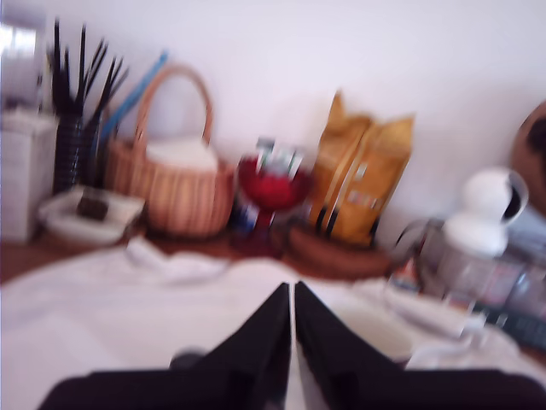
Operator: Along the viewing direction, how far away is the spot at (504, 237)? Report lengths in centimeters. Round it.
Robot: 53
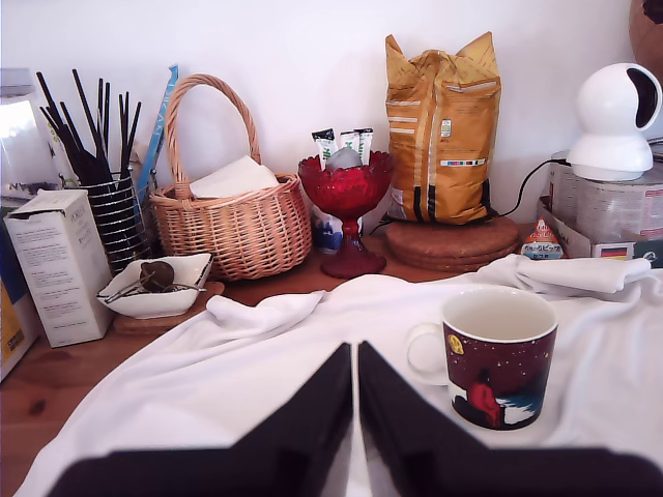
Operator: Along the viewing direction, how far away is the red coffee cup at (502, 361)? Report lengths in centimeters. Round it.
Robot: 31
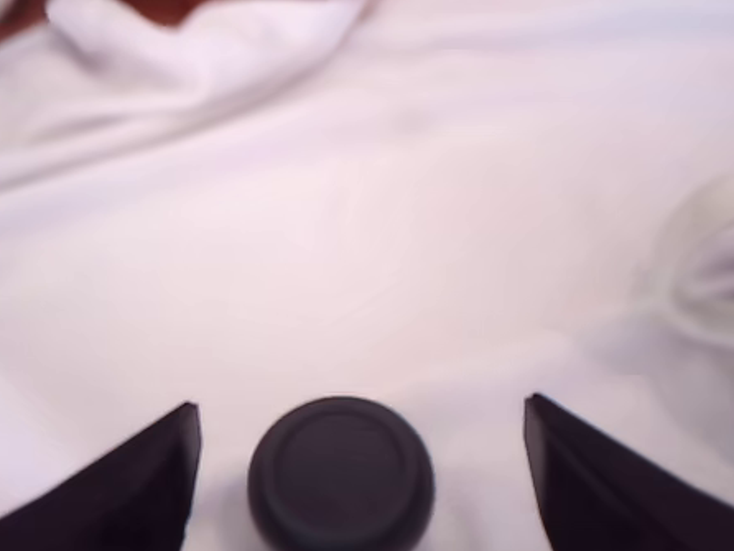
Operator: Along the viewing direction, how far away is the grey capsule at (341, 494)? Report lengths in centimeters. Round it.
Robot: 14
